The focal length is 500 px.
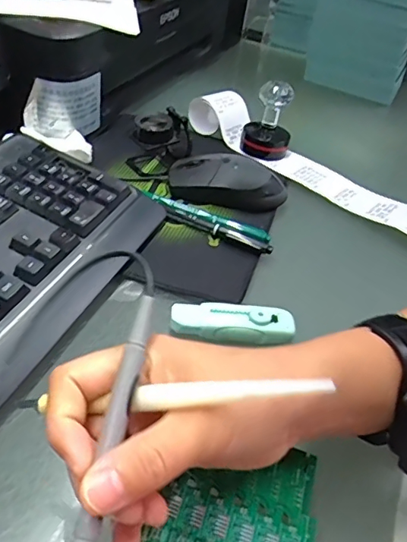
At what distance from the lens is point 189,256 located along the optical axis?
0.427 metres

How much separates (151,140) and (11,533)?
34.2 centimetres

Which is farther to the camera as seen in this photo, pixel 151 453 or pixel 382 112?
pixel 382 112

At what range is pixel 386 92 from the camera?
0.702 meters

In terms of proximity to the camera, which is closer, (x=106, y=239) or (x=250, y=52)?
(x=106, y=239)

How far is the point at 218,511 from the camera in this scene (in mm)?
269

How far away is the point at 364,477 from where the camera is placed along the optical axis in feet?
1.014

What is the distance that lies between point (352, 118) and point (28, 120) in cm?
45.3

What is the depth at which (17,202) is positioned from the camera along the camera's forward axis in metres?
0.392

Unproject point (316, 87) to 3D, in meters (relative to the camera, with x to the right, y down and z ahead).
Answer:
(0.167, -0.272, 0.743)

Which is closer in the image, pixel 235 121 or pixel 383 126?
pixel 235 121

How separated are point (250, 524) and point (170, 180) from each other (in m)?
0.309

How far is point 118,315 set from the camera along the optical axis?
37.3cm

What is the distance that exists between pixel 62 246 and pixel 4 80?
0.207m

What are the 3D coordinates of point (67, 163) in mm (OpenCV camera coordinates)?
(-123, -97, 448)

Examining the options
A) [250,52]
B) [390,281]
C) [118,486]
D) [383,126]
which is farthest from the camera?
[250,52]

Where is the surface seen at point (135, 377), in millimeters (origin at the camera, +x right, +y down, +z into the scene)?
(-29, 46, 218)

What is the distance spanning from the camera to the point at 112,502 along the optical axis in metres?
0.189

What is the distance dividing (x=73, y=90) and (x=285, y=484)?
0.392m

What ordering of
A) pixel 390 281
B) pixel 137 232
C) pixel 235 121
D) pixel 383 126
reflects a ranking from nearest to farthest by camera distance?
1. pixel 137 232
2. pixel 390 281
3. pixel 235 121
4. pixel 383 126

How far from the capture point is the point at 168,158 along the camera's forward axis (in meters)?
0.534

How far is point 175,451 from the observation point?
0.200 meters

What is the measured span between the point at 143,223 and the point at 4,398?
0.622 feet
